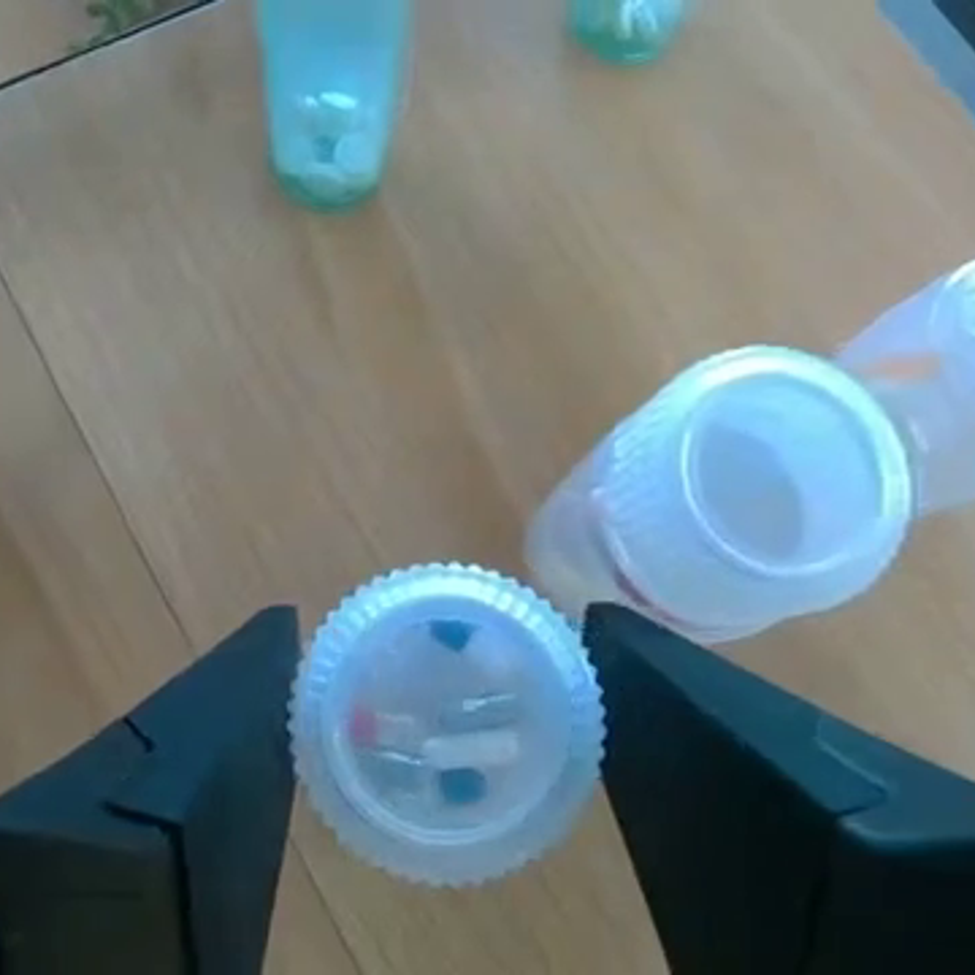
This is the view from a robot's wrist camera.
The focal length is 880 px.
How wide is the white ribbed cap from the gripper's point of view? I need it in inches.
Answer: 1.2
